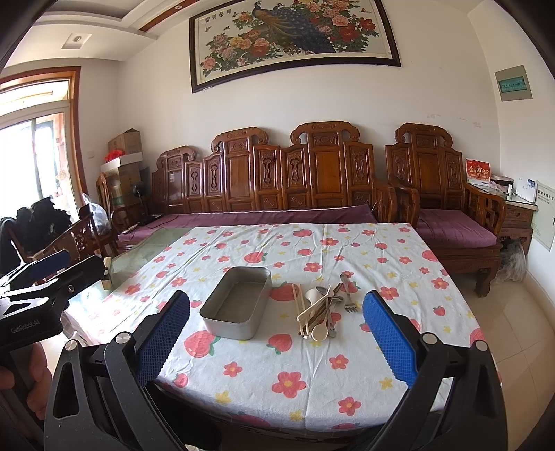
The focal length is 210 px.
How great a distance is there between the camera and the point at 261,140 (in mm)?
1572

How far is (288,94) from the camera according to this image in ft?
4.633

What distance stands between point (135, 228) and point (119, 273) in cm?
108.2

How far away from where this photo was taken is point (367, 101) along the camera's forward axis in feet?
4.179

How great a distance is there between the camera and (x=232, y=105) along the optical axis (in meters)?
1.550

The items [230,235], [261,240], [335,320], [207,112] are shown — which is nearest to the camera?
[335,320]

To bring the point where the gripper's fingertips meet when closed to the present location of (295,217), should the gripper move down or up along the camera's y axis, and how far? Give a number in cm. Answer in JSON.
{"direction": "up", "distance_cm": 14.7}

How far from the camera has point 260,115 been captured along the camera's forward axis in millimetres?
1533

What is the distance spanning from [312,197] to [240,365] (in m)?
1.352

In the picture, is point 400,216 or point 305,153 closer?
point 400,216

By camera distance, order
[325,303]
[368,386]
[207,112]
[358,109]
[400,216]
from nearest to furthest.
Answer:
1. [368,386]
2. [325,303]
3. [400,216]
4. [358,109]
5. [207,112]

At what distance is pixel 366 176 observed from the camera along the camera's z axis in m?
1.413

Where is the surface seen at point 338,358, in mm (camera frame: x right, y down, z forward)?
(114, 229, 335)

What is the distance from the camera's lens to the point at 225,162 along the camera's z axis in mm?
1691

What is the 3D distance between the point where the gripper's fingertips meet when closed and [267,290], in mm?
404

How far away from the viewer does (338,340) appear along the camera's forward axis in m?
0.374

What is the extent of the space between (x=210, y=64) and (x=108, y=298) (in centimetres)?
195.2

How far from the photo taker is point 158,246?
934 millimetres

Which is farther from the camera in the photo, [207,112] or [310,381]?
[207,112]

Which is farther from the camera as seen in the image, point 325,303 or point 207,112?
point 207,112

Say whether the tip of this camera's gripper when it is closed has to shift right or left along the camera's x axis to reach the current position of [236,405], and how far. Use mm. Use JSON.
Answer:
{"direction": "left", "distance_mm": 67}

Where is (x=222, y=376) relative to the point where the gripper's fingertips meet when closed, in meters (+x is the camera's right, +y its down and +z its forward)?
(-0.100, 0.224, 0.192)

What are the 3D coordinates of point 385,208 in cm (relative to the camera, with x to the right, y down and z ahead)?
(59.1, -14.1, 104.9)

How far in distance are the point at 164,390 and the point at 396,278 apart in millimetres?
630

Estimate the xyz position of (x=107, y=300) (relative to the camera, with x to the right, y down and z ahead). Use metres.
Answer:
(-0.577, 0.227, 0.533)

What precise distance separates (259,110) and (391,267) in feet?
5.009

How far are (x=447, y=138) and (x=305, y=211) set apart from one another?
1.311 m
